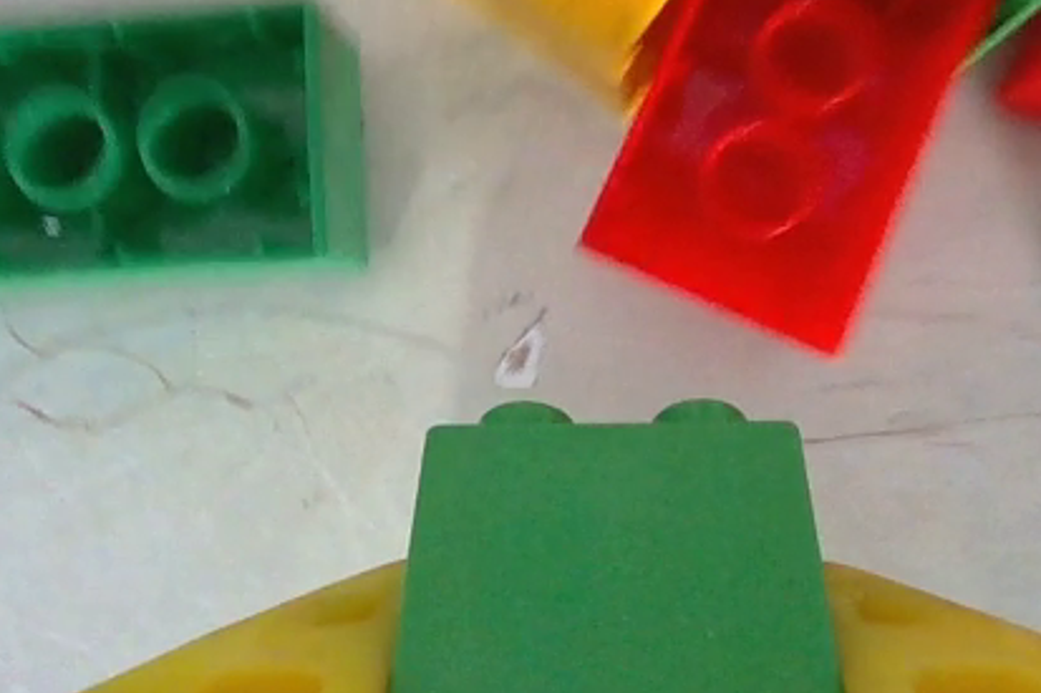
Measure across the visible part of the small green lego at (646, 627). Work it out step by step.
True size ~ 3.0 cm
Opposite edges: (399, 627), (830, 627)
Size in the image = 830 - 399 = 431 px
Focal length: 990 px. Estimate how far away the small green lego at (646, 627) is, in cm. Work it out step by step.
Depth = focal length * true size / size in the image = 990 * 3.0 / 431 = 6.9 cm
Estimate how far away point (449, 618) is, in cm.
6.8
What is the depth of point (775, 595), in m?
0.07
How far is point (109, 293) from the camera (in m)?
0.14
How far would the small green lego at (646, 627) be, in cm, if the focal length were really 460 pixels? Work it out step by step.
Depth = focal length * true size / size in the image = 460 * 3.0 / 431 = 3.2 cm
